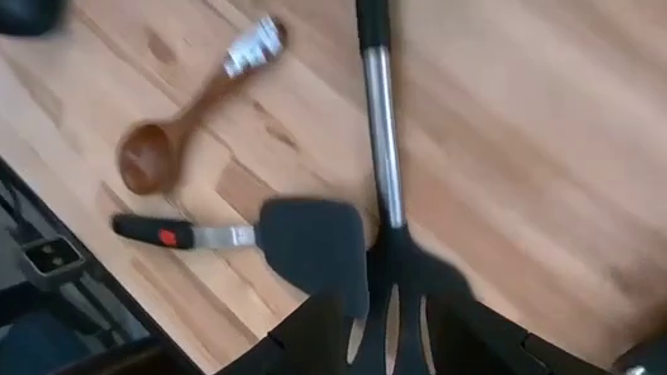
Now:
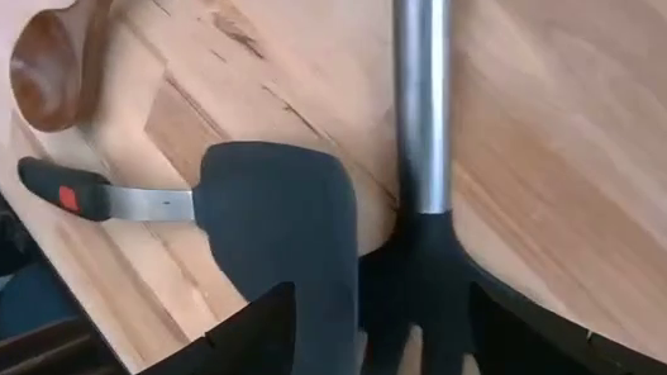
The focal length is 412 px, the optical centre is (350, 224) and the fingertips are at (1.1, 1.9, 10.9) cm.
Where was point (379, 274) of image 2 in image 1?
[372, 260]
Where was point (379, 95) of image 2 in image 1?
[364, 167]
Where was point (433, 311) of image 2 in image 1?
[404, 275]
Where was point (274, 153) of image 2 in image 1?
[314, 205]
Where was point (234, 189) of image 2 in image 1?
[287, 226]
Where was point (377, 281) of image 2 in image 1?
[372, 265]
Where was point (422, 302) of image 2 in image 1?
[397, 272]
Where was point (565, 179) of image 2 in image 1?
[457, 206]
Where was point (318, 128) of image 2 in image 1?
[329, 185]
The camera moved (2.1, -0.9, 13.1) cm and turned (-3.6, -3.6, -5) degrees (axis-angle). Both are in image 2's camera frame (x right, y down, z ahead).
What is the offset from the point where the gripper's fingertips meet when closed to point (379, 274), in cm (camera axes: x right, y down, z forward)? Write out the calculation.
Match in image 1: (372, 260)
Lens distortion: small
Corrected for the turn = (372, 260) rotated by (3.6, 3.6, 5) degrees = (396, 237)
Parallax in y = 237 - 274 = -37 px
Pixels from centre = 237 - 224 = 13 px
Depth = (focal length · move down - pixels from centre · move ahead) / parallax = (412 · (-0.9) - 13 · 13.1) / (-37) = (-370.8 - 170.3) / (-37) = -541.1 / (-37) = 14.6 cm
Right of the camera = (x - centre x) · depth / focal length = (379 - 350) · 14.6 / 412 = 1.0 cm
Down from the camera = (y - centre y) · depth / focal length = (274 - 224) · 14.6 / 412 = 1.8 cm
From the fingertips = (right, down, depth) - fingertips = (1.0, 1.8, 14.6) - (1.1, 1.9, 10.9) = (-0.1, -0.1, 3.7) cm
Between the fingers? no
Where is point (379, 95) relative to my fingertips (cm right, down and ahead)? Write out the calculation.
Match in image 1: (364, 167)
Lens distortion: small
Corrected for the turn = (364, 167) rotated by (3.6, 3.6, 5) degrees = (396, 143)
Parallax in y = 143 - 95 = 48 px
Pixels from centre = 143 - 224 = -81 px
Depth = (focal length · move down - pixels from centre · move ahead) / parallax = (412 · (-0.9) - (-81) · 13.1) / 48 = (-370.8 - (-1061.1)) / 48 = 690.3 / 48 = 14.4 cm
Right of the camera = (x - centre x) · depth / focal length = (379 - 350) · 14.4 / 412 = 1.0 cm
Down from the camera = (y - centre y) · depth / focal length = (95 - 224) · 14.4 / 412 = -4.5 cm
From the fingertips = (right, down, depth) - fingertips = (1.0, -4.5, 14.4) - (1.1, 1.9, 10.9) = (-0.1, -6.4, 3.5) cm
Between the fingers? no
